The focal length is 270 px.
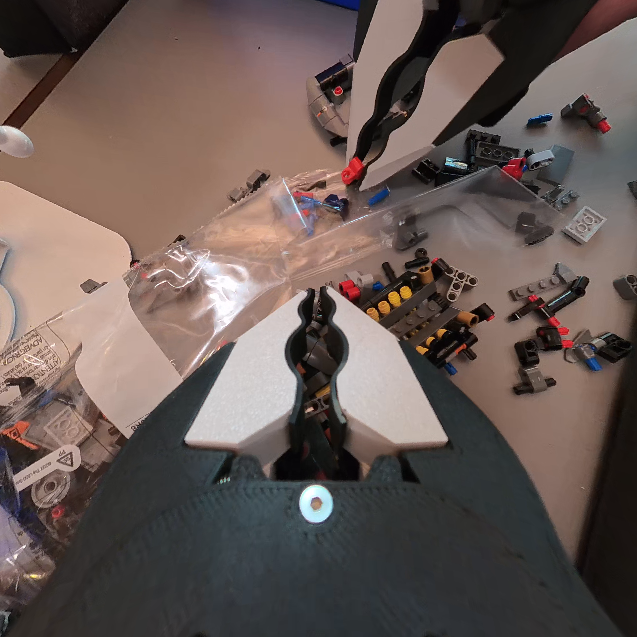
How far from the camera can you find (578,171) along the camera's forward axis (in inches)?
7.84

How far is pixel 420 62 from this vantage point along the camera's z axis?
16.1cm

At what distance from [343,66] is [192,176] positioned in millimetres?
151

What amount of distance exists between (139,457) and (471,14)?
0.710 feet

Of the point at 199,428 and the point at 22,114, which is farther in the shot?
the point at 22,114

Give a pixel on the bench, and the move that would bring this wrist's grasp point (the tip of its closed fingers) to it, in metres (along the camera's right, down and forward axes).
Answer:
(155, 120), offset (-0.143, -0.157, 0.082)

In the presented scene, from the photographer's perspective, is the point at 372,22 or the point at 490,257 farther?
the point at 490,257

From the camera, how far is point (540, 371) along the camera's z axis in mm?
168

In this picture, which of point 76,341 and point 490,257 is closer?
point 76,341

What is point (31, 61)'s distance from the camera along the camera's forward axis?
25.9 cm

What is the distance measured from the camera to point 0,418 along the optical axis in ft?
0.529

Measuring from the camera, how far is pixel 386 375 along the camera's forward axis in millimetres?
81

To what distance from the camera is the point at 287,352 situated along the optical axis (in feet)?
0.297

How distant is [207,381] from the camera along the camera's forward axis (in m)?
0.080

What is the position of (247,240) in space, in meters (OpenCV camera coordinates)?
(-0.053, -0.059, 0.201)

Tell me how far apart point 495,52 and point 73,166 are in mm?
304

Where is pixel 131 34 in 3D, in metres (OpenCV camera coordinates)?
(-0.183, -0.277, 0.261)

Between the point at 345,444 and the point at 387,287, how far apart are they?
4.24 inches

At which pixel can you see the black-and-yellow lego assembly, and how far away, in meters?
(413,317), 0.156 meters
